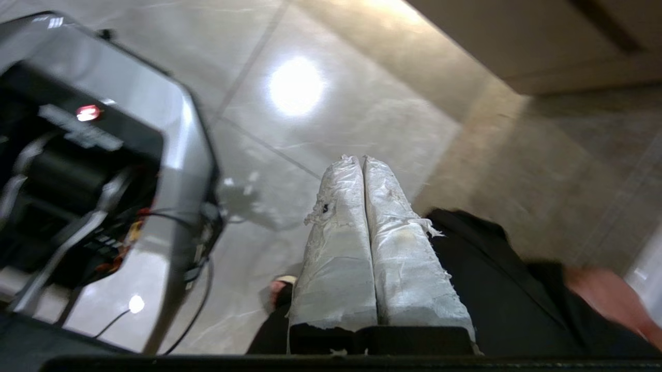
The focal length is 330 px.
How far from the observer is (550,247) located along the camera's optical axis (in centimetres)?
49.1

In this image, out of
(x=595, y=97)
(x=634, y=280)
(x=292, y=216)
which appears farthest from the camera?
(x=292, y=216)

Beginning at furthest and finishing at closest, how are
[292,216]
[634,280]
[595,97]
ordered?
[292,216], [595,97], [634,280]

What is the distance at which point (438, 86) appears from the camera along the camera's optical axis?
0.924 metres

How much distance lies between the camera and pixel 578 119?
0.561m

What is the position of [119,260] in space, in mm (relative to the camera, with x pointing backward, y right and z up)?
(-610, -390, -135)

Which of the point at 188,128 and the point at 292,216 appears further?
the point at 292,216

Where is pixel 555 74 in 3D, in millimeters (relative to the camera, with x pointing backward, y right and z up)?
(-593, 400, 202)

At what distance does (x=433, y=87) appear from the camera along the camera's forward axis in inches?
36.22

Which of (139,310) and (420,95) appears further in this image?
(420,95)

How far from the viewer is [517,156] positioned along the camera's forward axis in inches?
25.70

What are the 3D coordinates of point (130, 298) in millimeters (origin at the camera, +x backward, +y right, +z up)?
(-598, -364, -200)

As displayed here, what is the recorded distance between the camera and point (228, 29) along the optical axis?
79.8 cm

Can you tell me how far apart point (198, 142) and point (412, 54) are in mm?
602

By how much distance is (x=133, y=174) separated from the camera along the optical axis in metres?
0.607

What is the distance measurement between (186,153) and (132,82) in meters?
0.146

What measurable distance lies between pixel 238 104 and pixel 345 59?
29.7cm

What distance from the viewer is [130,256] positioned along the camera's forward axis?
1.959 feet

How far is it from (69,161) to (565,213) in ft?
2.686

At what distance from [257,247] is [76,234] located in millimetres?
396

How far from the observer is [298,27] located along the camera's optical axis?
2.712 ft

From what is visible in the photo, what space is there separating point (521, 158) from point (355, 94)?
432 millimetres
